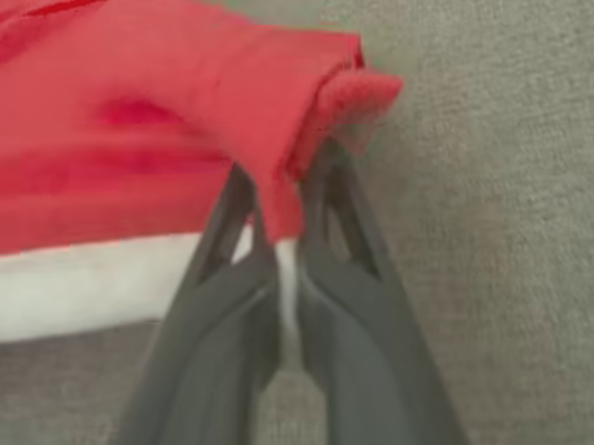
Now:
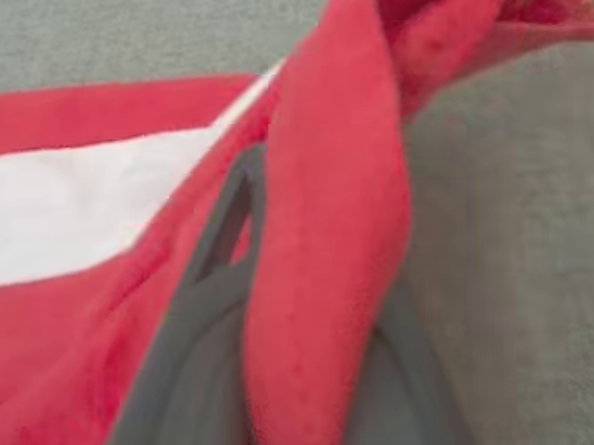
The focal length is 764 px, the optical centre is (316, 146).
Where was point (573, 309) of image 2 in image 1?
out of view
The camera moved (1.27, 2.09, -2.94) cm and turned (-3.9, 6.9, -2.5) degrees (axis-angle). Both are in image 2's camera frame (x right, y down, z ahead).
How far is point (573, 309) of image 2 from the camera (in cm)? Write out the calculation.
Same point in image 1: out of view, so can't triangulate
Estimated depth ≈ 15.8 cm
